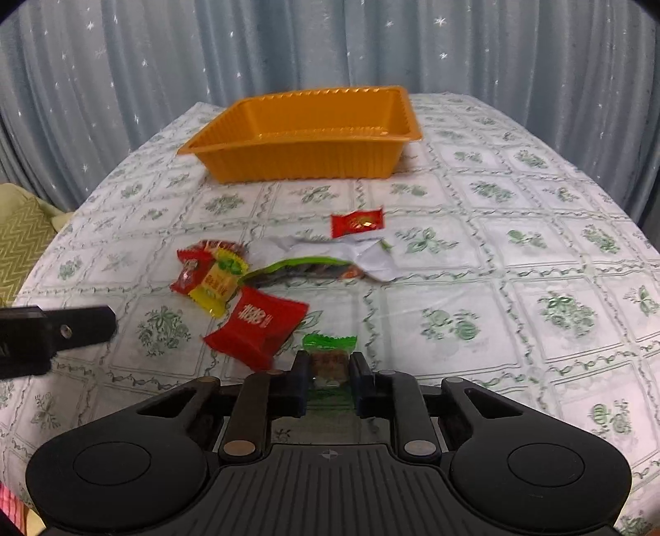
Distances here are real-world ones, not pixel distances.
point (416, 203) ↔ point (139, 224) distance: 32.1 cm
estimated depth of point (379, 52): 64.2 cm
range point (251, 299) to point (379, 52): 79.5 cm
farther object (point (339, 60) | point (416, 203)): point (339, 60)
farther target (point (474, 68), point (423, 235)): point (474, 68)
